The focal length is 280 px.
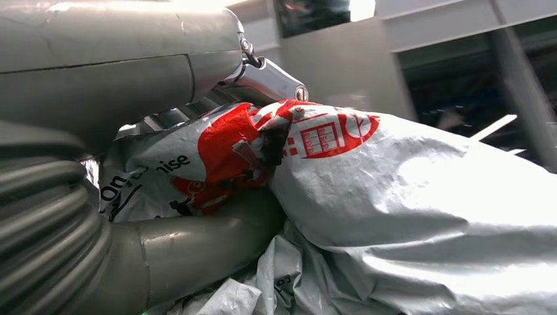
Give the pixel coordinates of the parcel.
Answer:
(407, 197)

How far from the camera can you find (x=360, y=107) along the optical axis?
14.46 inches
